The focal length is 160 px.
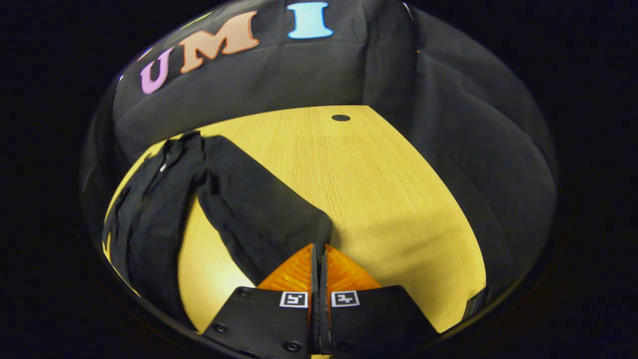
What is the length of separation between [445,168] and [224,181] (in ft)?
2.800

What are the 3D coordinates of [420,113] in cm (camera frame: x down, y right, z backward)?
(-45.6, 51.3, -58.9)

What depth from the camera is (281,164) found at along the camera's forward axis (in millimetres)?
291

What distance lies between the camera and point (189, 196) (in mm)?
235

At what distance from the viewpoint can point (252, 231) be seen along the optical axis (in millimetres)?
191

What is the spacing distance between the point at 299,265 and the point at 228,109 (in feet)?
2.410

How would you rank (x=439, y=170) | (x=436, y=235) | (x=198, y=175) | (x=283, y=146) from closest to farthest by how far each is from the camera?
(x=436, y=235), (x=198, y=175), (x=283, y=146), (x=439, y=170)

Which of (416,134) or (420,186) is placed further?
(416,134)

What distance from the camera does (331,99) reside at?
22.26 inches

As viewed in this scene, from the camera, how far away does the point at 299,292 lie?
7.3 centimetres

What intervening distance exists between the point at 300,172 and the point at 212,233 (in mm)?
178

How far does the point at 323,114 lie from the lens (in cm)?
48.2

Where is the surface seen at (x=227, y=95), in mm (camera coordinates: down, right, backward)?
(-466, -364, -486)

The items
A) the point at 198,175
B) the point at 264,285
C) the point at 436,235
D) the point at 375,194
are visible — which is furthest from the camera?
the point at 198,175

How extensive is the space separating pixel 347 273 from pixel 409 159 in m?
0.294

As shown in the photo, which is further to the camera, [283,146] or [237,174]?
[283,146]

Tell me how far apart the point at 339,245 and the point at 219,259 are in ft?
0.493

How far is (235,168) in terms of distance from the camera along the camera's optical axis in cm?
28.5

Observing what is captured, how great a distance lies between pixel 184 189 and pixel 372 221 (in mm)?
330

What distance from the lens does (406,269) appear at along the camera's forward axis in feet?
0.486

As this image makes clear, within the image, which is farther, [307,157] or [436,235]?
[307,157]

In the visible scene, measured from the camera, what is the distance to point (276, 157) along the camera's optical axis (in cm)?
31.0

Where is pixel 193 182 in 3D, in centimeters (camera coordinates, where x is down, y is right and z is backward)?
(-2.8, -23.5, -25.0)
